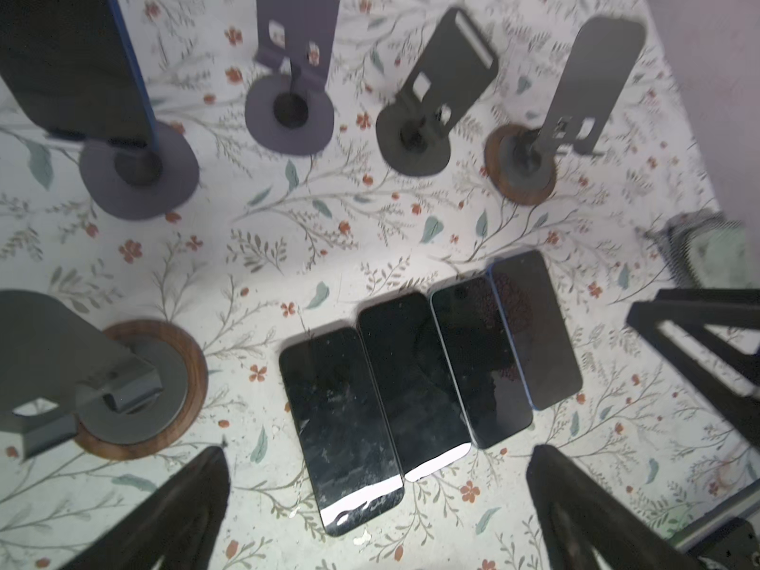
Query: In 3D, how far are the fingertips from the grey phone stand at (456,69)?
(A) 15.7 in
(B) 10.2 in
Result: (B)
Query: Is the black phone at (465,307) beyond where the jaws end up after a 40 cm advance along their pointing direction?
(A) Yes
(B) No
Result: (B)
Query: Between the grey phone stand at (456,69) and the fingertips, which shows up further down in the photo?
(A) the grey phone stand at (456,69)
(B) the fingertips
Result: (B)
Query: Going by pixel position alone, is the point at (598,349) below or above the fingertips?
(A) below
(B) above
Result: (B)
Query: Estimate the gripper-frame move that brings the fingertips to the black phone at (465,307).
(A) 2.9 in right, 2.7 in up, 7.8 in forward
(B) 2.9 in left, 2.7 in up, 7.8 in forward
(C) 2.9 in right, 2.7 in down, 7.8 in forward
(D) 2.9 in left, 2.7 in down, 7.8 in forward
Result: (C)
